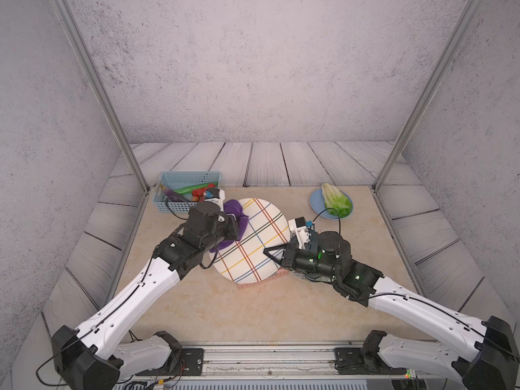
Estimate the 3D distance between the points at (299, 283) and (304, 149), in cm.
58.0
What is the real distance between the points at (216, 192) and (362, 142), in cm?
76.8
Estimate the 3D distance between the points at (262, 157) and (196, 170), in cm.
32.5
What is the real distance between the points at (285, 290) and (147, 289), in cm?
57.1
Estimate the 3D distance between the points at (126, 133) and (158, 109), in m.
0.193
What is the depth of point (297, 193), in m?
1.223
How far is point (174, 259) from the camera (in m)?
0.502
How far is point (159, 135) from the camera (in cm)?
105.7
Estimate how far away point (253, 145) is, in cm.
109.6
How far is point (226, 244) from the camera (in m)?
0.731
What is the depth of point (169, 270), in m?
0.479
